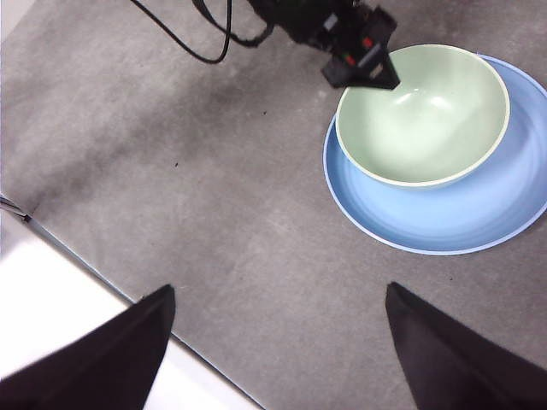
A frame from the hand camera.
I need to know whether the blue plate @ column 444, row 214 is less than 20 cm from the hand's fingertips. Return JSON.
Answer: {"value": false}
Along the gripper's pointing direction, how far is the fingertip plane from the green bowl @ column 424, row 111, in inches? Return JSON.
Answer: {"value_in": 11.5}
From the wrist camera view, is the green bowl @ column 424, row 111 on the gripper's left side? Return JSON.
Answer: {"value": false}
